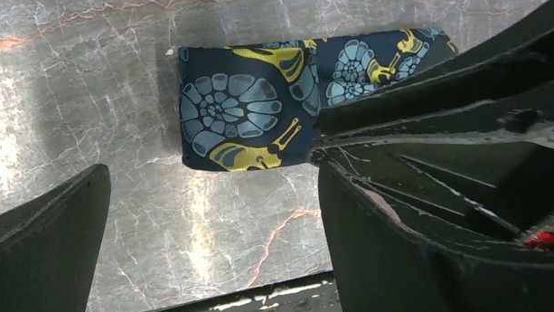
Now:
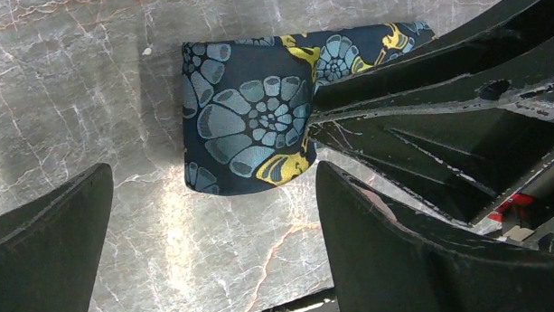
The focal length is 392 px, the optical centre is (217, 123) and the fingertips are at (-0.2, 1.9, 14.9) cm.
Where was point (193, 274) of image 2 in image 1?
[202, 247]
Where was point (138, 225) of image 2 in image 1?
[156, 201]
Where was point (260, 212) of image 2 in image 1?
[265, 198]
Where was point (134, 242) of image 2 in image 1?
[152, 215]
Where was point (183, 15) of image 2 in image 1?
[201, 21]
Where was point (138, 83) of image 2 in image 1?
[161, 79]
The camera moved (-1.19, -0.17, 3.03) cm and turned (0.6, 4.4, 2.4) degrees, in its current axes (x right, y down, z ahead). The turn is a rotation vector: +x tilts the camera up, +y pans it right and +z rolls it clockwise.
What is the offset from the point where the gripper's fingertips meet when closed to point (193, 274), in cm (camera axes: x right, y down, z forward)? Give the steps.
Same point in image 1: (202, 247)
Lens distortion: small
With the camera's turn undone = (202, 247) rotated by (-0.6, -4.4, -2.4) degrees = (177, 253)
Parallax in y = 253 - 274 = -21 px
Pixels from centre = 253 - 123 = 130 px
Depth = (focal length * move down - pixels from centre * move ahead) / parallax = (392 * (-0.17) - 130 * 3.03) / (-21) = (-66.64 - 393.9) / (-21) = -460.54 / (-21) = 21.9 cm
Right of the camera = (x - centre x) * depth / focal length = (193 - 217) * 21.9 / 392 = -1.3 cm
Down from the camera = (y - centre y) * depth / focal length = (274 - 123) * 21.9 / 392 = 8.4 cm
From the fingertips = (right, down, depth) - fingertips = (-1.3, 8.4, 21.9) - (-0.2, 1.9, 14.9) = (-1.1, 6.5, 7.0) cm
Between the fingers? no
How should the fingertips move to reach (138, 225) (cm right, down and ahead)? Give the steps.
Same point in image 1: (156, 201)
Lens distortion: small, but the parallax is too slight for a reliable depth
Depth by eye ≈ 20.4 cm
Right of the camera = (x - centre x) * depth / focal length = (138 - 217) * 20.4 / 392 = -4.1 cm
Down from the camera = (y - centre y) * depth / focal length = (225 - 123) * 20.4 / 392 = 5.3 cm
From the fingertips = (right, down, depth) - fingertips = (-4.1, 5.3, 20.4) - (-0.2, 1.9, 14.9) = (-3.9, 3.4, 5.5) cm
Between the fingers? no
